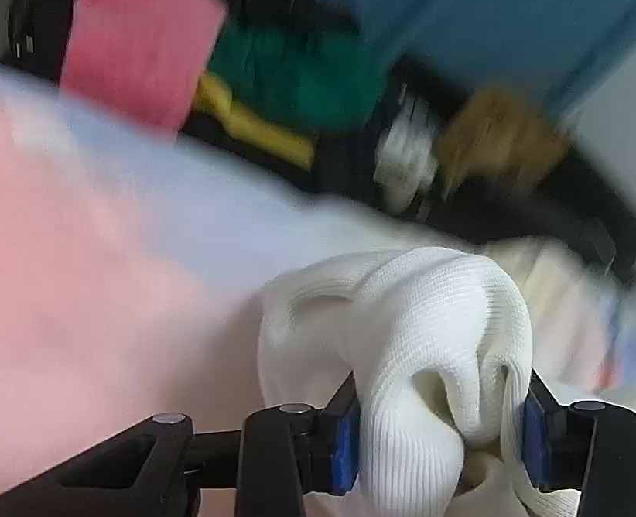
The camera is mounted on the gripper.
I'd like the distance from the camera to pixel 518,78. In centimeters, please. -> 173.4 cm
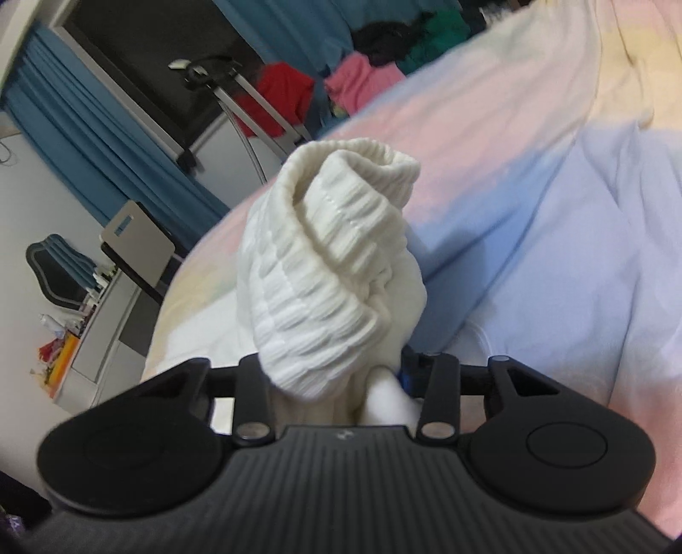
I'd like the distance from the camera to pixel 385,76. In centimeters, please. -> 105.7 cm
